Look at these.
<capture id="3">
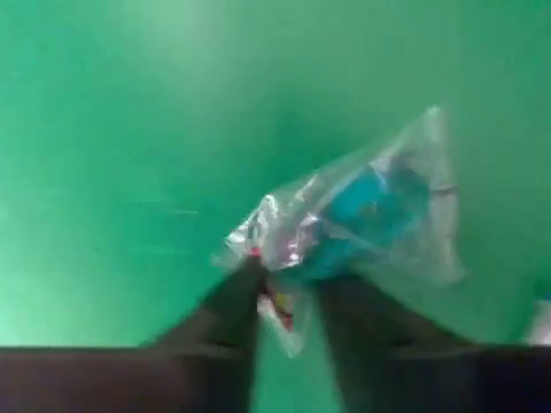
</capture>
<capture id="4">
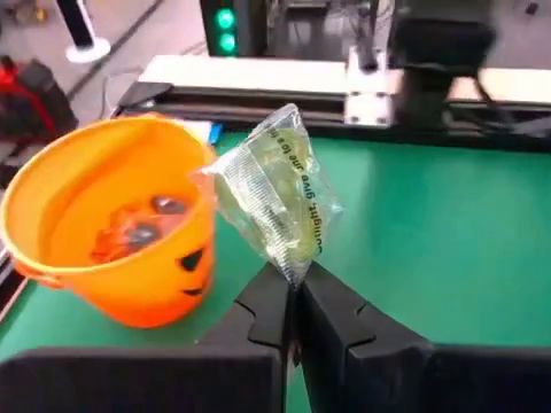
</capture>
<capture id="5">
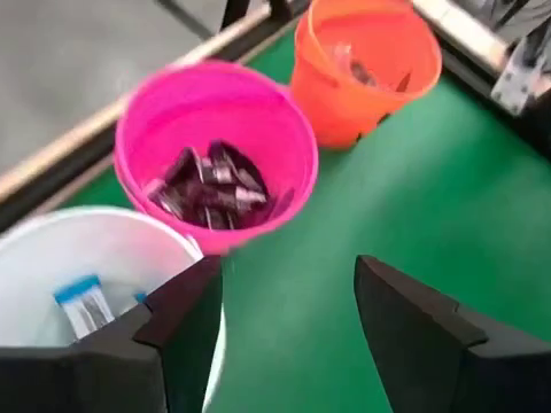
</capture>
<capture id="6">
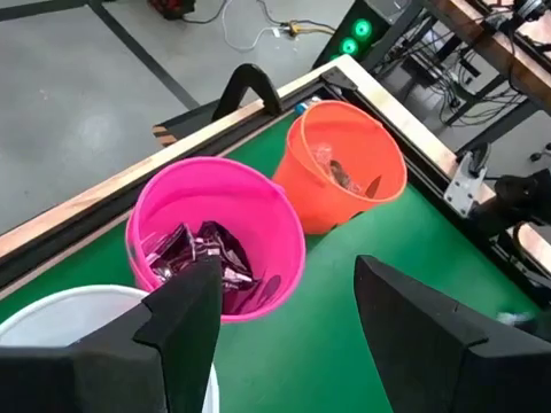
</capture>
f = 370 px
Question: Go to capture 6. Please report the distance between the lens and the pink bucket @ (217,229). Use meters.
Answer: The camera is 0.392 m from the pink bucket @ (217,229).

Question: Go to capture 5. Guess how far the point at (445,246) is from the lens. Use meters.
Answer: The camera is 0.438 m from the point at (445,246).

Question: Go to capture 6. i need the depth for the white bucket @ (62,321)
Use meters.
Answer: 0.229 m from the camera.

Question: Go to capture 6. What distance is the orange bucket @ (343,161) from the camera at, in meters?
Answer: Somewhere near 0.519 m.

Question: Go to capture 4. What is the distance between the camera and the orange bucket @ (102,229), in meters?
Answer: I'd estimate 0.306 m.

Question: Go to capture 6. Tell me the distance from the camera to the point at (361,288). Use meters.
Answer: Roughly 0.100 m.

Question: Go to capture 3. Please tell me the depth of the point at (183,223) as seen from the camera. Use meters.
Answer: Close to 0.115 m.

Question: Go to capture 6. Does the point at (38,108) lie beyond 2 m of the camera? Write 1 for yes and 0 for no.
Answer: 0

